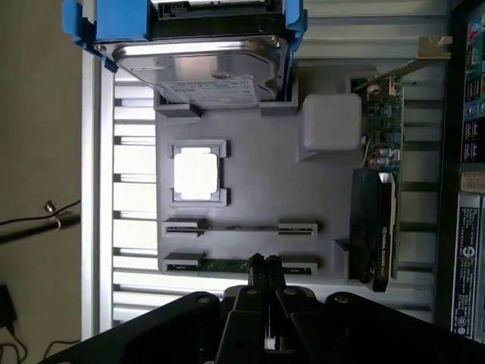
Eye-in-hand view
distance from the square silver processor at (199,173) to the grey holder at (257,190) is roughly 5.8 cm
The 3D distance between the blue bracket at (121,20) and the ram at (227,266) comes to 21.5 cm.
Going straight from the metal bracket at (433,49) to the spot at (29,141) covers 145.9 cm.
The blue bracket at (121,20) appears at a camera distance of 14.2 cm.
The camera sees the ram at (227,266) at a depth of 28.3 cm.
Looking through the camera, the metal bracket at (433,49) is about 16.2 cm away.
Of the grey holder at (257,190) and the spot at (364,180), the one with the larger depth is the grey holder at (257,190).
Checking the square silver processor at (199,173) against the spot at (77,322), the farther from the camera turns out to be the spot at (77,322).
